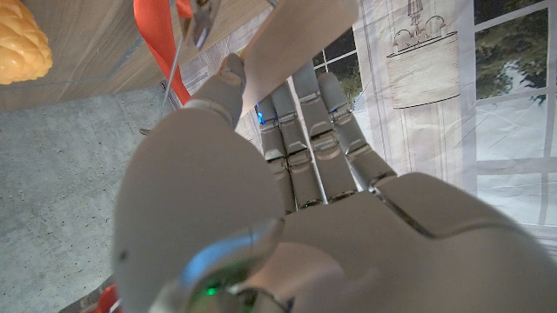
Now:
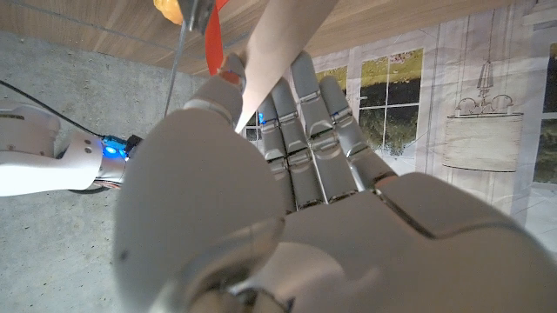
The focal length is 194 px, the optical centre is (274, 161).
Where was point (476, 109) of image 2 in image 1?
[412, 40]
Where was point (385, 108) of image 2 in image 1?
[325, 65]
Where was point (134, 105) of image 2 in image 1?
[58, 157]
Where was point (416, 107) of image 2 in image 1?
[354, 55]
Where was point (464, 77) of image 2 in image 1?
[393, 7]
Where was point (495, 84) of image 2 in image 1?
[425, 6]
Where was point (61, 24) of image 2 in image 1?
out of view
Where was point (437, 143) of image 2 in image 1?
[383, 87]
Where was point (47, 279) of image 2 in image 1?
out of view
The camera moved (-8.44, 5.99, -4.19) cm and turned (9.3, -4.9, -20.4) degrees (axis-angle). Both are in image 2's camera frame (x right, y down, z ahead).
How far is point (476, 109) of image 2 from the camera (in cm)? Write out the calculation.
Same point in image 1: (412, 40)
Lens distortion: small, but non-square pixels can throw off triangulation
Depth ≈ 42.8 cm
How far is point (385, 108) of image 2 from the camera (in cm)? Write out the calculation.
Same point in image 1: (325, 65)
Lens distortion: small, but non-square pixels can throw off triangulation
Depth ≈ 54.8 cm
